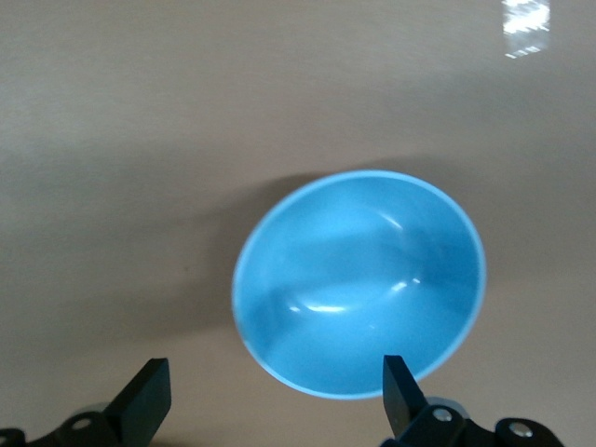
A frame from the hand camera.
Operator: How far apart are the spot at pixel 166,260 and the spot at pixel 457,344 in real space, point to point? Roughly is fine.
Robot: 183mm.
Operator: Give me the direct distance from the spot at pixel 237,214 to the spot at pixel 237,180. Roughly is fine.
Robot: 22mm.
Operator: From the spot at pixel 142,130, how far is the spot at pixel 83,126? Roughly is fine.
Robot: 32mm.
Operator: depth from camera for the spot at pixel 237,214
Roughly is fine.
Robot: 226mm.
